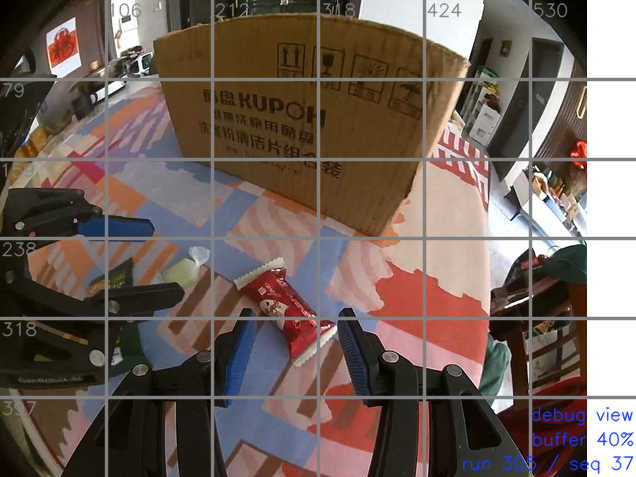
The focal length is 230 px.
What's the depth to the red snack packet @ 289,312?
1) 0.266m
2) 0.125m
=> 2
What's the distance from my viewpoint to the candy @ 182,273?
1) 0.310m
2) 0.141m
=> 2
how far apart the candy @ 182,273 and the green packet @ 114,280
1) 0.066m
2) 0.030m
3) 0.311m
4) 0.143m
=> 1
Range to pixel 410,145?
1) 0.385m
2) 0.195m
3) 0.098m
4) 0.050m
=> 3
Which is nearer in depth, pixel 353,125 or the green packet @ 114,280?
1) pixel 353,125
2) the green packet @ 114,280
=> 1
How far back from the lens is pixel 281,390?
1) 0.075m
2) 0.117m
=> 2
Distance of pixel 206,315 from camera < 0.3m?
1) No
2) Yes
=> 2
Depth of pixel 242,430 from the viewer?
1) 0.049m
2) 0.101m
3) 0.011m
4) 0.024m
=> 2
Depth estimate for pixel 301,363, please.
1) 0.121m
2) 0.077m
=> 1
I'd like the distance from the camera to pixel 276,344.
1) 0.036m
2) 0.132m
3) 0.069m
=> 2
